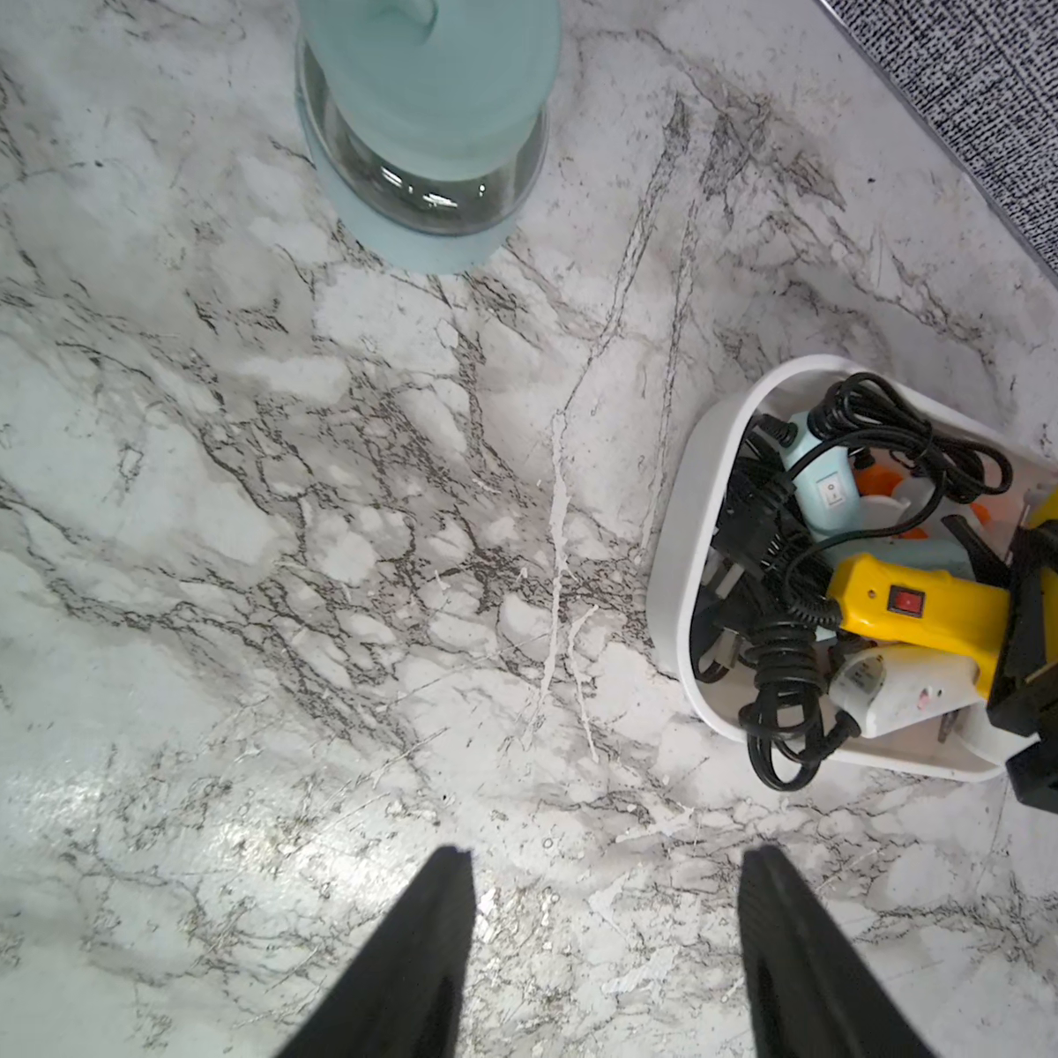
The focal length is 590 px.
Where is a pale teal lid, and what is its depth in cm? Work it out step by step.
Location: (440, 71)
Edge pixels: (330, 89), (549, 89)
Span in pixels = 549 - 330 = 219 px
Actual span ≈ 5.6 cm
Distance = focal length · actual span / span in pixels = 590 · 5.6 / 219 = 15.1 cm
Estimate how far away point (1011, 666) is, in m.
0.208
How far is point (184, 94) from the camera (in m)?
0.218
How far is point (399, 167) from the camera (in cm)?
17.2
